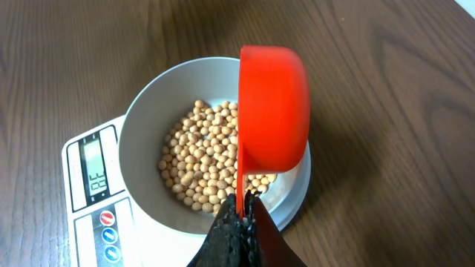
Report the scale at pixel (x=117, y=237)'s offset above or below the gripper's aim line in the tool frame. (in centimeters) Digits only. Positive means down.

9.0

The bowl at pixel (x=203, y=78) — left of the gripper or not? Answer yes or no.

Yes

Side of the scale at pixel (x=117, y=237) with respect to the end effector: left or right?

left

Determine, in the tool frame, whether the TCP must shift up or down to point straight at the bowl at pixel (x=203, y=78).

up

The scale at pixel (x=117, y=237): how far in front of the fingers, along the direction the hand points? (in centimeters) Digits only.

7.1

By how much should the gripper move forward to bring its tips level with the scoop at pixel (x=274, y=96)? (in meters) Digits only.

0.022

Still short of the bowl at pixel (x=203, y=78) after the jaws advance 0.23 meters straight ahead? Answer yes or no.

No

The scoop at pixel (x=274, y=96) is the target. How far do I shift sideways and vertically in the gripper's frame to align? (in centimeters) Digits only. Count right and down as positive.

(1.6, -4.4)

